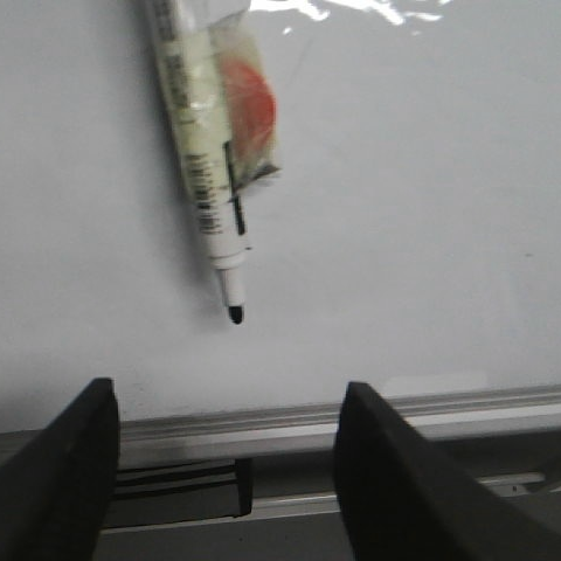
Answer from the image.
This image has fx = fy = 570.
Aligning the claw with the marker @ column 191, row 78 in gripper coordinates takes 0.9 cm to the left and 6.3 cm up.
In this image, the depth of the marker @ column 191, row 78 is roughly 14.9 cm.
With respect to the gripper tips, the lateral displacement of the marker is 0.9 cm to the left.
